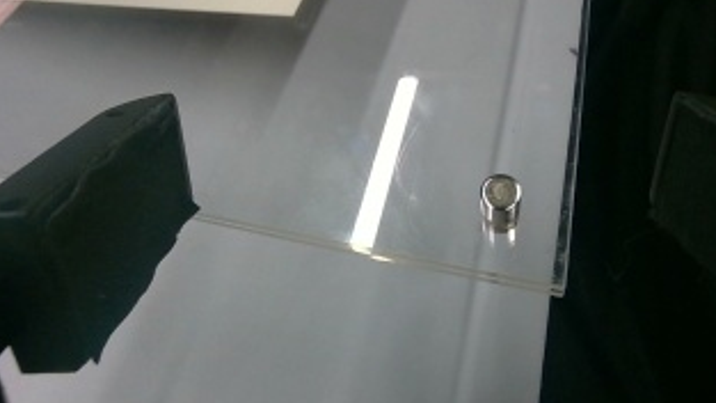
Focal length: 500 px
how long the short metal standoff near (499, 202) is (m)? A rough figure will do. Roughly 0.02 metres
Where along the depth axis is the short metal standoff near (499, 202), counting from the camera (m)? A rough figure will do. Roughly 0.16 metres
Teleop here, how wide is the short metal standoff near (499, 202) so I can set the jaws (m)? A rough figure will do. Roughly 0.01 metres
